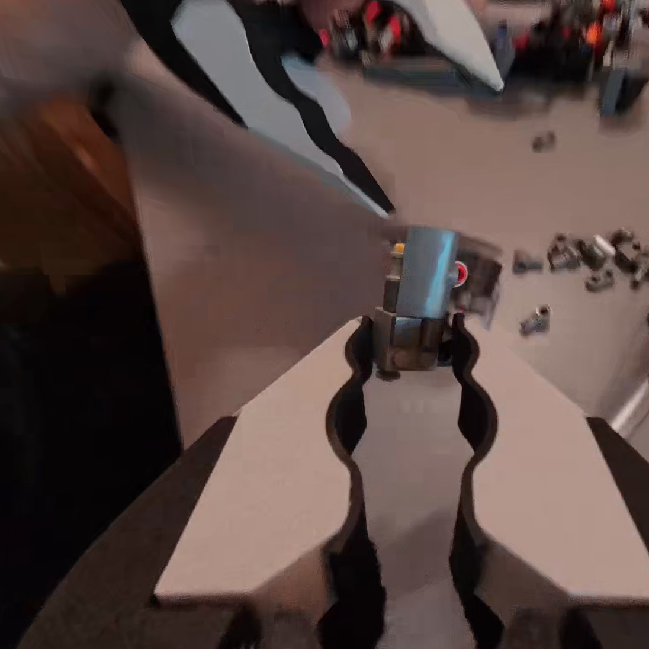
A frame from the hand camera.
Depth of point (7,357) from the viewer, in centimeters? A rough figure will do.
About 32 cm.
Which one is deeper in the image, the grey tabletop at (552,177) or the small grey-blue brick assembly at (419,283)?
The grey tabletop.
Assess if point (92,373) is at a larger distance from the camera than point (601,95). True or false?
True.
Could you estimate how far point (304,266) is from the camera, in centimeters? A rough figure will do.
About 28 cm.
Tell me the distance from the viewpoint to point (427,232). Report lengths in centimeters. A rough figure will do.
About 12 cm.
